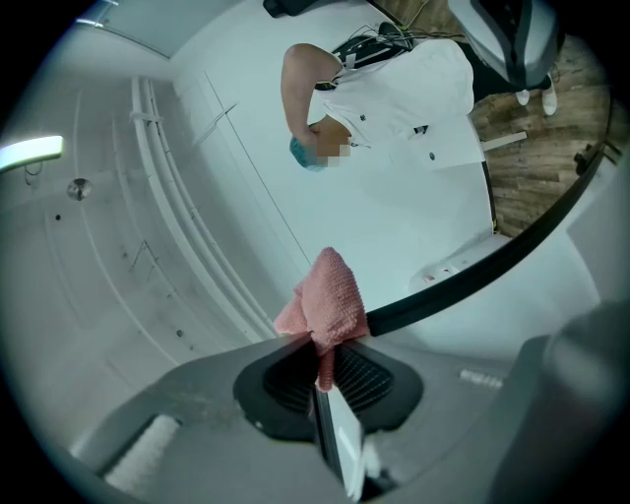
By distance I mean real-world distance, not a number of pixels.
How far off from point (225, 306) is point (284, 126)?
1.52 meters

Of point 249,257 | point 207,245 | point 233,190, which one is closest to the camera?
point 207,245

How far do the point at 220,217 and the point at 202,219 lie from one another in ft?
1.06

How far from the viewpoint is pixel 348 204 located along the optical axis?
1148mm

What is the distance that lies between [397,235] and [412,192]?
383mm

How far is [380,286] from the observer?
1.40 m

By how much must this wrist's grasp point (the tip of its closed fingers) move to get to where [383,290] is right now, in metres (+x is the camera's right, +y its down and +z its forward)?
(0.651, 0.297, 1.302)

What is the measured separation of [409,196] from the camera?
1.05m

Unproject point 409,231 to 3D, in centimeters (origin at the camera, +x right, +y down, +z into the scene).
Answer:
(78.3, -21.0, 114.4)

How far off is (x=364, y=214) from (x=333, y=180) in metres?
0.37

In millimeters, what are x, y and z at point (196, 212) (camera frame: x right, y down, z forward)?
(-1016, -370, 1013)

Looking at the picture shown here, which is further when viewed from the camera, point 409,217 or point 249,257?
point 249,257

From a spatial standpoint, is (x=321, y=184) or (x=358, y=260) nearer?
(x=321, y=184)

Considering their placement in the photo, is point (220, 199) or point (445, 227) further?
point (220, 199)

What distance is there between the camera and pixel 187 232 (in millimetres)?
916

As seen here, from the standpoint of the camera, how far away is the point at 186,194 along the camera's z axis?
37.62 inches

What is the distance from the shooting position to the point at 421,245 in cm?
116.7

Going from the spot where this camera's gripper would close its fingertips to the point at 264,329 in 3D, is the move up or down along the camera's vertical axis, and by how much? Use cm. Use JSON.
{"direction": "down", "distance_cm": 62.6}

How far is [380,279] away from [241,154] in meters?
1.75

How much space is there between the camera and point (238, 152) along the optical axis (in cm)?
109.8

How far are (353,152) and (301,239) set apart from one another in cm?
85.1

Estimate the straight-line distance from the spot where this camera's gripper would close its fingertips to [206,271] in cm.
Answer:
118.8

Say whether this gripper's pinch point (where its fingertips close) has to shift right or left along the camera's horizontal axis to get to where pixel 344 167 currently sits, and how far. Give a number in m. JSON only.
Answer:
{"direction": "right", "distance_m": 0.195}

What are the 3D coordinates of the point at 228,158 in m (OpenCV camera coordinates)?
(-0.839, -0.918, 1.129)

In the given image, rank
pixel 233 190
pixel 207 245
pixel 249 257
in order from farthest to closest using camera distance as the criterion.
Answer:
pixel 249 257
pixel 233 190
pixel 207 245

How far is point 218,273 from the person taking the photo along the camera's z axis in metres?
1.06

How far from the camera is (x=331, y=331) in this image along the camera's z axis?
0.08 meters
